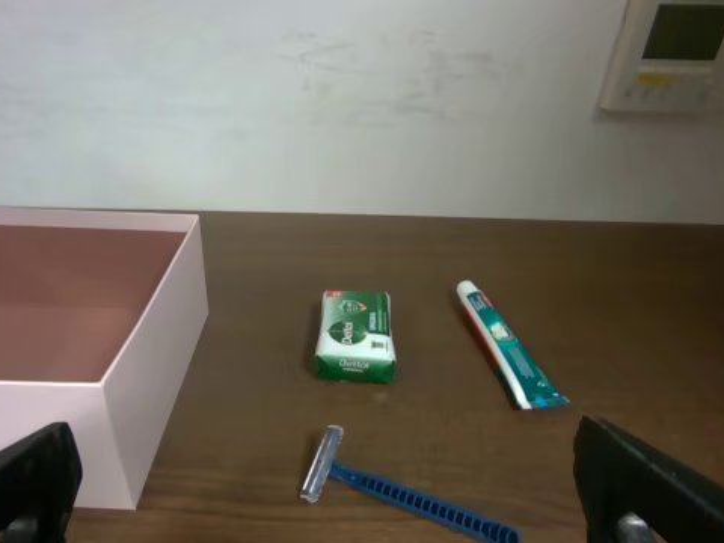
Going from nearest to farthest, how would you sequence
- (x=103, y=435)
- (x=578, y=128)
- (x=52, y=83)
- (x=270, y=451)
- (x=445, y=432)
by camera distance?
(x=103, y=435) < (x=270, y=451) < (x=445, y=432) < (x=52, y=83) < (x=578, y=128)

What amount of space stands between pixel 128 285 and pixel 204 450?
177mm

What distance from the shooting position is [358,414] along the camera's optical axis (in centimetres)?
33.1

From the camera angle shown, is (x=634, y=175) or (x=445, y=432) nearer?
(x=445, y=432)

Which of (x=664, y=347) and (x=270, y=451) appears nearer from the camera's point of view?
(x=270, y=451)

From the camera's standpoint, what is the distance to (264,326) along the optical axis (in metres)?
0.407

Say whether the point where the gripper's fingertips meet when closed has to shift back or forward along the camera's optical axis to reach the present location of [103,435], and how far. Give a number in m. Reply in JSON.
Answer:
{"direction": "forward", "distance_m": 0.125}

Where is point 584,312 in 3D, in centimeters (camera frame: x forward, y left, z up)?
(46.8, -20.2, -3.8)

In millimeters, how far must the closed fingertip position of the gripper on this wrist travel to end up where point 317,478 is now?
194

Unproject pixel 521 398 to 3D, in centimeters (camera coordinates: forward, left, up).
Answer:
(34.5, -10.7, -8.7)

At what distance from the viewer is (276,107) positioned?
55.7cm

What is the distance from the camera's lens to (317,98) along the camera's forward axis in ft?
1.825

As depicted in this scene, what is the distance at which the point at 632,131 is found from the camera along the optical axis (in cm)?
60.6

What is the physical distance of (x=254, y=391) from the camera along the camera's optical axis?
34.0cm

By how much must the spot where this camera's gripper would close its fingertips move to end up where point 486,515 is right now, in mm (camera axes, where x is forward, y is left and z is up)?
(180, -77, -98)

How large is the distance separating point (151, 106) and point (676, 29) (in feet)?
1.875

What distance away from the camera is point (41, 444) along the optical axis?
3.09 inches

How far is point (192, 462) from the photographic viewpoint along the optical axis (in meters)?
0.283

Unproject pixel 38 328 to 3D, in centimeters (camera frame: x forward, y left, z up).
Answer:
(37.7, 26.7, -4.7)

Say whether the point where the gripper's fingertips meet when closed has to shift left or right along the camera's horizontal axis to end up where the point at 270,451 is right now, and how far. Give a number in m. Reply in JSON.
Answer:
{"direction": "left", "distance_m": 0.047}

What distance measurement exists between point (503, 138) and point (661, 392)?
0.334 metres

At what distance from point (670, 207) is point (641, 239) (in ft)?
0.259

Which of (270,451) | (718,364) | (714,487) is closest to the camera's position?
(714,487)

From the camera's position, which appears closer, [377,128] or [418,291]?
[418,291]

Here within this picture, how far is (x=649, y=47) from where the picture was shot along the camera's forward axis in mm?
545

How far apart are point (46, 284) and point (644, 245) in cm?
64.4

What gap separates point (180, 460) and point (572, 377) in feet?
0.938
